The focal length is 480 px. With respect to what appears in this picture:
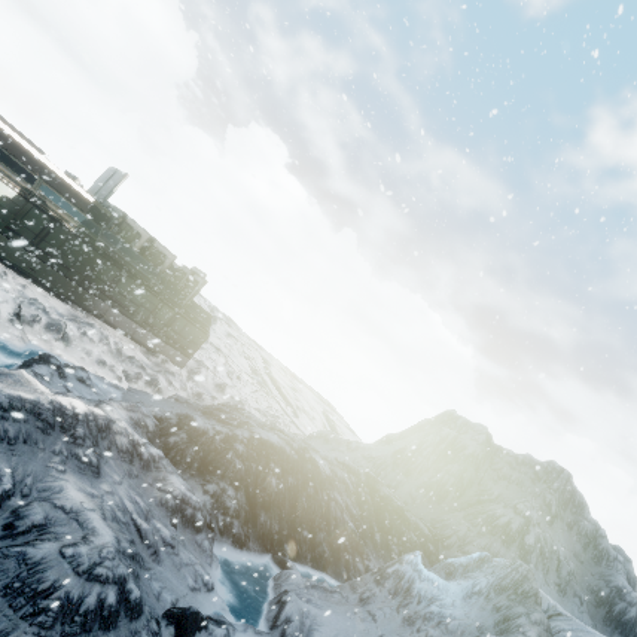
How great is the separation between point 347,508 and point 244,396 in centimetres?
1753

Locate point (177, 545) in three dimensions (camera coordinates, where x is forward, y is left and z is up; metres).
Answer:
(10.41, 3.09, -5.09)

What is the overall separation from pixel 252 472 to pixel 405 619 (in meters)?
6.84

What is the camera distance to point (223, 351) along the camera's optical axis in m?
44.0

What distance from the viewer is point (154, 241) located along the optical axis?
2680 cm

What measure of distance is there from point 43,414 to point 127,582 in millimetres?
3650

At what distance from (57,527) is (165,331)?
1972 cm

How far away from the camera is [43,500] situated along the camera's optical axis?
788 centimetres

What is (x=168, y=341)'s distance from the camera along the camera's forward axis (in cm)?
2697

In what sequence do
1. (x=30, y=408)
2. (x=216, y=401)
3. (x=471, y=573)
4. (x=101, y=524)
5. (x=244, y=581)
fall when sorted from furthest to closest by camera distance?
(x=216, y=401), (x=471, y=573), (x=244, y=581), (x=30, y=408), (x=101, y=524)

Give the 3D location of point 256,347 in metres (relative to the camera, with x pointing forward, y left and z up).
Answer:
(61.76, 7.71, -4.12)

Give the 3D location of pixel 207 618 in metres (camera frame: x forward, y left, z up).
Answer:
(8.96, 2.14, -5.87)

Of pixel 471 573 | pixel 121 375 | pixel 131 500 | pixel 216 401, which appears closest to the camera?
pixel 131 500

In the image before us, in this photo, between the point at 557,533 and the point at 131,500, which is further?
the point at 557,533

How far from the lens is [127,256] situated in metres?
24.2

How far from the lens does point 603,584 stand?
28.8m

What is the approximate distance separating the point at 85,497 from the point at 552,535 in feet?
105

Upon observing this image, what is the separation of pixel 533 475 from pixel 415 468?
9023 mm

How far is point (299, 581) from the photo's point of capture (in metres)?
12.6

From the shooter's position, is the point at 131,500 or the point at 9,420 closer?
the point at 9,420

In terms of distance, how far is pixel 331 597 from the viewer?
12273mm

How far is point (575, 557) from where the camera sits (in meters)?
30.4

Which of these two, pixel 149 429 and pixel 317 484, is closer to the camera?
pixel 149 429
